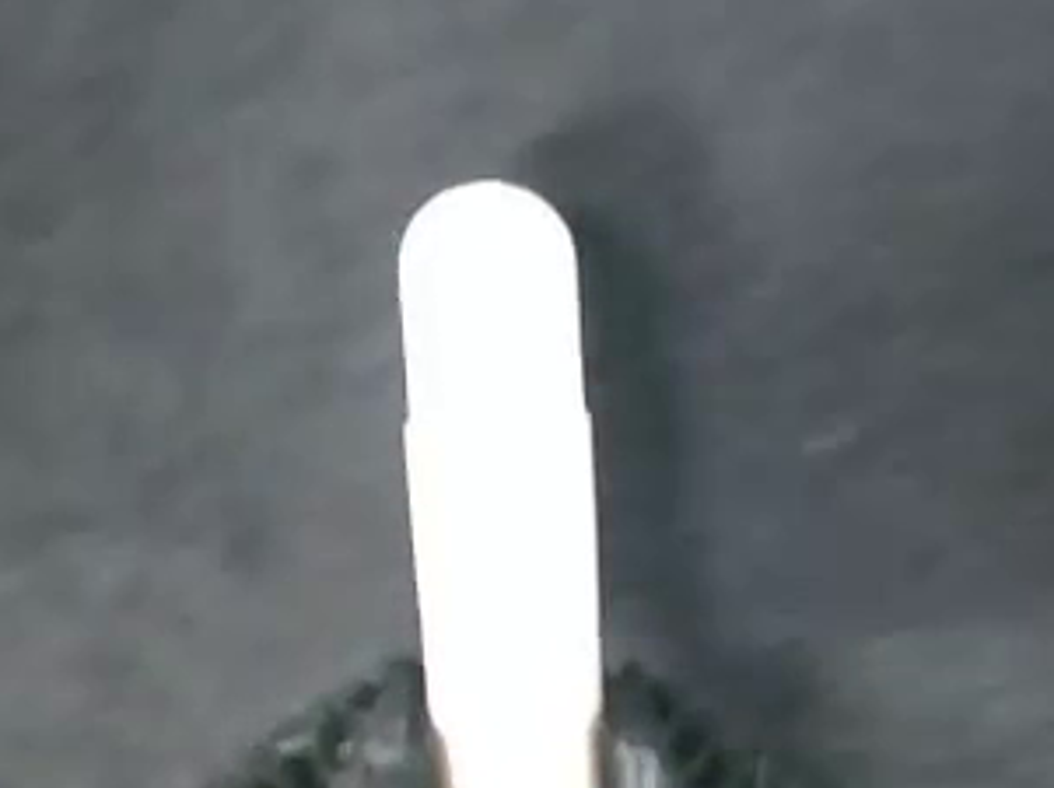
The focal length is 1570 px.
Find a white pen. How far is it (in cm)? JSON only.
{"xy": [488, 457], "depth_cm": 10.9}
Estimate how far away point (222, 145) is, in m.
0.110
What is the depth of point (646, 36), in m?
0.103
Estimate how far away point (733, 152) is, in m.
0.107
